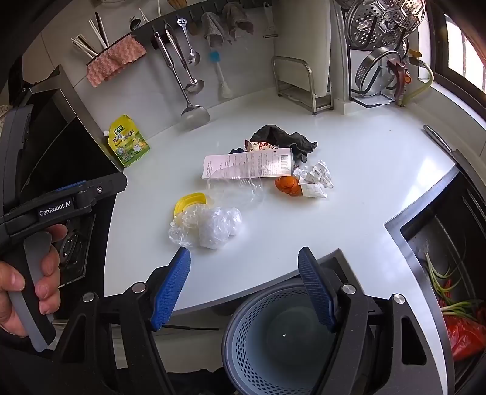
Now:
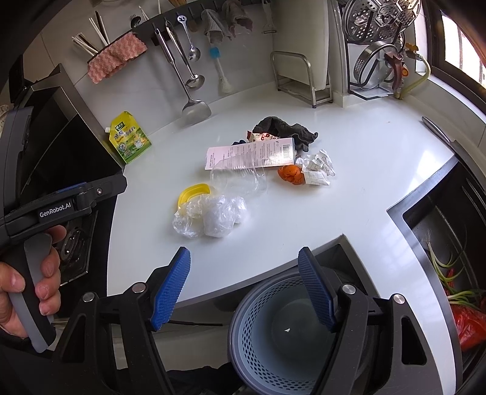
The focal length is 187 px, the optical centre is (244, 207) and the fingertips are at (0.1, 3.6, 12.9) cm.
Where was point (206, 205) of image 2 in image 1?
[201, 216]
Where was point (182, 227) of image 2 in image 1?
[177, 237]
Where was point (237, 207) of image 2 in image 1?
[232, 219]
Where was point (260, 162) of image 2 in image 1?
[257, 172]
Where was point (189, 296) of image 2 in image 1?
[184, 306]
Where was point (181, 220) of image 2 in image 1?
[177, 230]
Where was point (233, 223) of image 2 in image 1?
[228, 235]
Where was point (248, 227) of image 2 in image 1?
[244, 238]
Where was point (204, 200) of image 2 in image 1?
[200, 210]
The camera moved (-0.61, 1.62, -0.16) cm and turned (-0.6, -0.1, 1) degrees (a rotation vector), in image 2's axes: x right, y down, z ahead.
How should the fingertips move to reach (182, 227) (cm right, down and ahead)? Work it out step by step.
In image 1: (177, 237)
Lens distortion: small
With the camera's turn undone = (177, 237) rotated by (0.6, 0.1, -1) degrees = (178, 236)
Disparity in y = 236 − 227 = 9 px, too small to triangulate
Depth by eye ≈ 32.4 cm
Right of the camera ≈ -11.2 cm
Down from the camera ≈ 3.7 cm
From the fingertips = (right, down, depth) − fingertips = (-11.2, 3.7, 32.4) − (0.1, 3.6, 12.9) = (-11.3, 0.1, 19.5) cm
Between the fingers? no
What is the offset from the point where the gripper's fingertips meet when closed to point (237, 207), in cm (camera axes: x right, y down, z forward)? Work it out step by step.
In image 1: (232, 219)
Lens distortion: small
With the camera's turn undone = (232, 219) rotated by (0.6, 0.1, -1) degrees = (233, 217)
Disparity in y = 217 − 207 = 10 px
Pixels from centre = 217 − 207 = 10 px
Depth = (focal length × move down − pixels from centre × move ahead) / disparity = (187 × 1.62 − 10 × (-0.16)) / 10 = (302.94 − (-1.6)) / 10 = 304.54 / 10 = 30.5 cm
Right of the camera = (x − centre x) × depth / focal length = (237 − 244) × 30.5 / 187 = -1.1 cm
Down from the camera = (y − centre y) × depth / focal length = (207 − 207) × 30.5 / 187 = 0.0 cm
From the fingertips = (right, down, depth) − fingertips = (-1.1, 0.0, 30.5) − (0.1, 3.6, 12.9) = (-1.2, -3.6, 17.6) cm
Between the fingers? no
